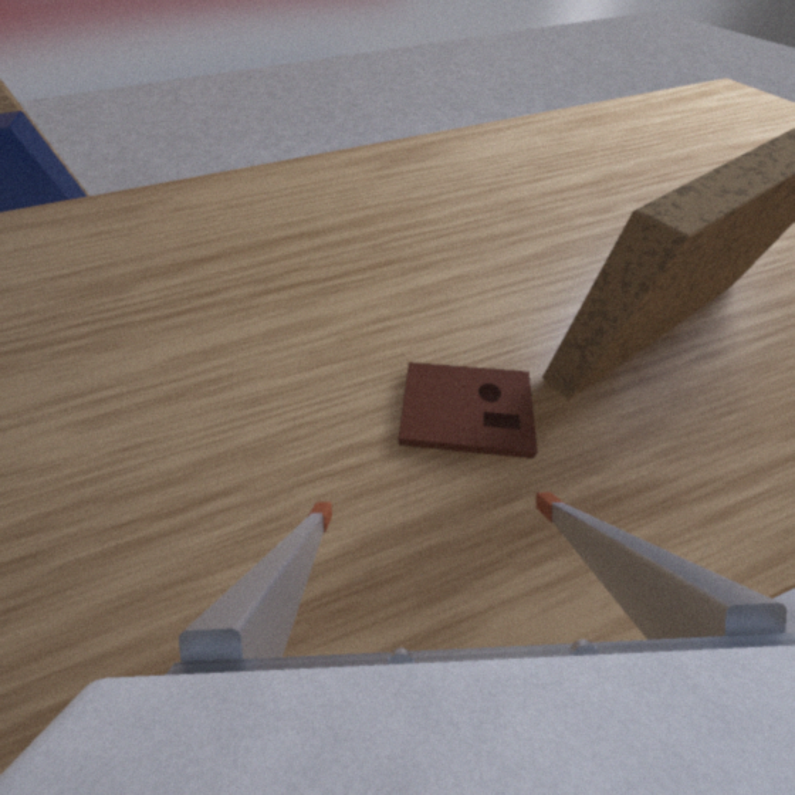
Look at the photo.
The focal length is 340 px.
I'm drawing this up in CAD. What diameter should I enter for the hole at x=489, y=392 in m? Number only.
0.016
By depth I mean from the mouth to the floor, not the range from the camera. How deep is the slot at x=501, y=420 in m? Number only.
0.009
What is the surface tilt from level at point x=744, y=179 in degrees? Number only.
0
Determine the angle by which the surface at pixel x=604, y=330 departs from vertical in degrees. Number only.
0
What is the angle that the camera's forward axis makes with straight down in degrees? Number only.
33
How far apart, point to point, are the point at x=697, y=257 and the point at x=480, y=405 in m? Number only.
0.137
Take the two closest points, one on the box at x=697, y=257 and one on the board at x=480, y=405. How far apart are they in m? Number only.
0.012
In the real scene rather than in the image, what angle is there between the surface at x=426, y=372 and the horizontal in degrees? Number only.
0
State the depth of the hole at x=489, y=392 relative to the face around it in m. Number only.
0.008
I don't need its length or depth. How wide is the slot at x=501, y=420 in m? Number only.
0.011
